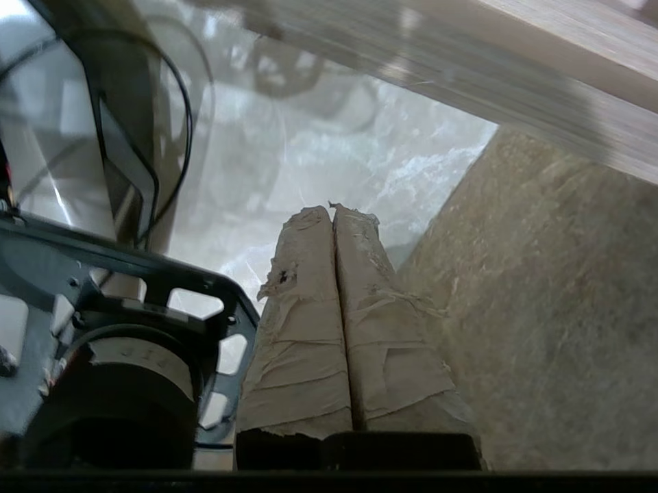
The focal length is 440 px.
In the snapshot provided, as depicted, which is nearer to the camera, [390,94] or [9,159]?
[9,159]

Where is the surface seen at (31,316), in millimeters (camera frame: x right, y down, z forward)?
(-199, 47, 277)

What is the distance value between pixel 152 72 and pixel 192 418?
0.50 m

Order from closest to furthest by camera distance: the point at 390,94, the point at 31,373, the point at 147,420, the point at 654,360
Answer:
the point at 147,420, the point at 31,373, the point at 654,360, the point at 390,94

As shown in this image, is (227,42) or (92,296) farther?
(227,42)

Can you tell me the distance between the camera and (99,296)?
0.28 metres

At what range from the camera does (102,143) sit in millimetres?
448

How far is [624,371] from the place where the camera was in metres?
0.42

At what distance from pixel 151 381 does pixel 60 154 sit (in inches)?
12.12

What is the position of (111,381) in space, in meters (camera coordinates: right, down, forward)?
(-0.113, 0.070, 0.220)

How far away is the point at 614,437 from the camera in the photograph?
41.9 centimetres

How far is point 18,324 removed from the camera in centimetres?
27.7

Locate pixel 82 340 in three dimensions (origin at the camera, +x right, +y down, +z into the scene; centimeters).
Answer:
(-15.3, 5.9, 26.1)

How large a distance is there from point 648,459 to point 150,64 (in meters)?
0.68

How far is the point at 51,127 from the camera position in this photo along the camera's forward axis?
1.316 feet

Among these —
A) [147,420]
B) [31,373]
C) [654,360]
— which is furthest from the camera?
[654,360]

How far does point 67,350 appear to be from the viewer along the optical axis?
10.76 inches

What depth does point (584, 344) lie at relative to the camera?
18.66 inches

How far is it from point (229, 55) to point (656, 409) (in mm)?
578

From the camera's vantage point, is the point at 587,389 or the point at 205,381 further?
the point at 587,389

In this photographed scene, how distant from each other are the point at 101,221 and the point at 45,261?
0.25m

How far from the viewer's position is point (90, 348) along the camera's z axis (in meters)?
0.25

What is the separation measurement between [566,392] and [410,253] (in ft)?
1.34
